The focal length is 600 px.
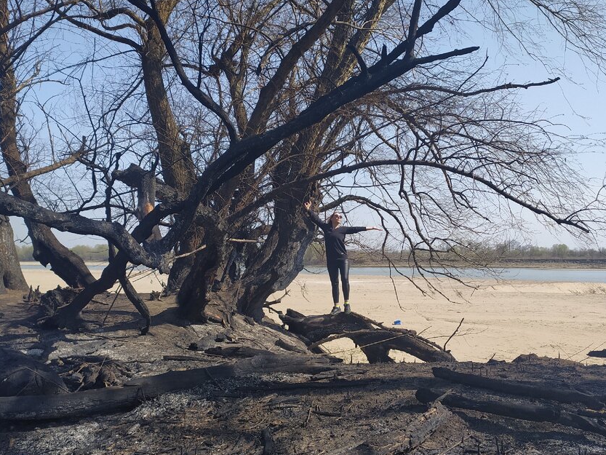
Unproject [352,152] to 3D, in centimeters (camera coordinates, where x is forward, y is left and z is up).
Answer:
(735, -61, 92)

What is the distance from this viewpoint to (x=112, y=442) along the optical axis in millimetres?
4103

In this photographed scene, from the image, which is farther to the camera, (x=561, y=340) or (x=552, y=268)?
(x=552, y=268)

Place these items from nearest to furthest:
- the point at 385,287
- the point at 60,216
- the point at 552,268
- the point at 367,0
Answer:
the point at 60,216
the point at 367,0
the point at 385,287
the point at 552,268

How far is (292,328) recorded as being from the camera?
8976 millimetres

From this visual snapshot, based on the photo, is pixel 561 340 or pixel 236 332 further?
pixel 561 340

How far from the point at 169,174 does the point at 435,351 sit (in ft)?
13.6

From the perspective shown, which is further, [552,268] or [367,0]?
[552,268]

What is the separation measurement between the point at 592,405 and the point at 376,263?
13.2 ft

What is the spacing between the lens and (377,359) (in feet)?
26.0

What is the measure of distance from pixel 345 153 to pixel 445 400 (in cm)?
371

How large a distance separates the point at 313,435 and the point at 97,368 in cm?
227

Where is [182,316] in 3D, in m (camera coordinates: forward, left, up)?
(7.41, 1.46, -1.09)

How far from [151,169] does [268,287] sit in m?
2.59

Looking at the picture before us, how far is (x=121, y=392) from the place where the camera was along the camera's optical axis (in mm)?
4599

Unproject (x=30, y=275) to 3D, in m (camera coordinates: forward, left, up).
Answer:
(32.87, 14.35, -2.58)

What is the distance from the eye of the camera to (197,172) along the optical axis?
773 cm

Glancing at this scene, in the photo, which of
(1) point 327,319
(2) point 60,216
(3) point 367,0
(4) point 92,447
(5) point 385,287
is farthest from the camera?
(5) point 385,287

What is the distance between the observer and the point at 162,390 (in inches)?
192

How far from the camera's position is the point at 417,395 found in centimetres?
436

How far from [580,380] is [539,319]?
1030cm

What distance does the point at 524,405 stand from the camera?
4199mm

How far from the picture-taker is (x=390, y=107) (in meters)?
6.62
